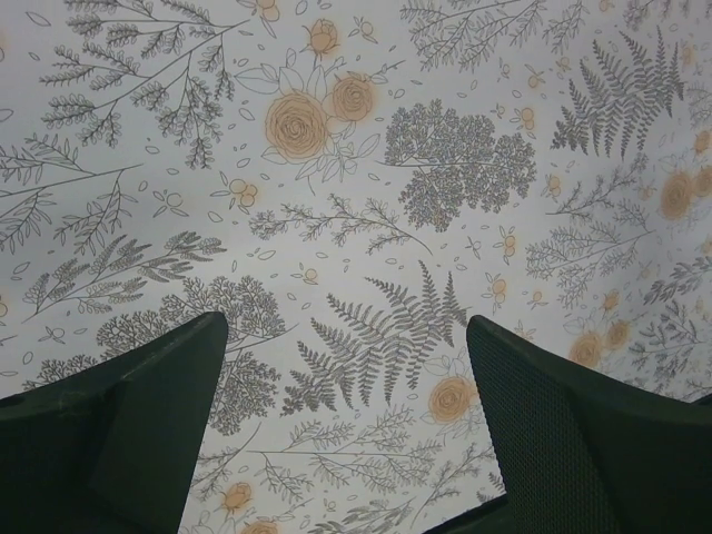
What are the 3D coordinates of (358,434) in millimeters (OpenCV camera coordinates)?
(9, 121, 323)

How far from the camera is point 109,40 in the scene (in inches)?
8.78

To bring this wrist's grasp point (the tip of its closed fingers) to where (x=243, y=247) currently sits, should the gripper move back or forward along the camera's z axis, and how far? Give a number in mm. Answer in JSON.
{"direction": "forward", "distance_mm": 118}

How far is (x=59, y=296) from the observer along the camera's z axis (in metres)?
0.24

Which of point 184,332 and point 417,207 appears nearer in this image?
point 184,332

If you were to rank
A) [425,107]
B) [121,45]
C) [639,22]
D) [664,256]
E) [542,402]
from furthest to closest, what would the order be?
[664,256] > [639,22] > [425,107] > [121,45] > [542,402]

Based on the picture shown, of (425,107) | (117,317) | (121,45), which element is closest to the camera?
(121,45)

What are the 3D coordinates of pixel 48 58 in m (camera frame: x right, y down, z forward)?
(-0.149, -0.106, 0.215)

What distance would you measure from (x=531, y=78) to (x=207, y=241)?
260 millimetres

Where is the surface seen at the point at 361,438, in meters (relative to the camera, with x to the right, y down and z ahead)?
(0.010, 0.125, 0.325)

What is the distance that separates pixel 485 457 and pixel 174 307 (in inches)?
11.32

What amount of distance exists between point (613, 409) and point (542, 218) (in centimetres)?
30.7

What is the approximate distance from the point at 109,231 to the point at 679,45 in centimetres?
46.8

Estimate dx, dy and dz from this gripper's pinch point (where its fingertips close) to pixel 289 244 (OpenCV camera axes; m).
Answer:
(-0.035, -0.035, 0.128)

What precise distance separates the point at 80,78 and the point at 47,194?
62 millimetres

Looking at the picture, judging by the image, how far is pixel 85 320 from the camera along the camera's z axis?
0.24 meters

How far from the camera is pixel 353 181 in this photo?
0.28m

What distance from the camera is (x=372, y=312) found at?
1.010 ft

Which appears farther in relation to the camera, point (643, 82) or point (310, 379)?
point (643, 82)

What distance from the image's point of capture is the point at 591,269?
14.96 inches

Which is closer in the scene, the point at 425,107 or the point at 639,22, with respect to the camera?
the point at 425,107

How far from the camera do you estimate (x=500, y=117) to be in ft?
1.04

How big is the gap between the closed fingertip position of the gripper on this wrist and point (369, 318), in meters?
0.16

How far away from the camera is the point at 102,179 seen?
0.765ft

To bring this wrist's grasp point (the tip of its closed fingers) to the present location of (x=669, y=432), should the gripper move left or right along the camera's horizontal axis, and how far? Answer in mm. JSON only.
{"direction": "right", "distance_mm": 43}

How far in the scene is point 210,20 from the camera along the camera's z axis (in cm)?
23.8

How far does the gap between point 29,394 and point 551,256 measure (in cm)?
36.3
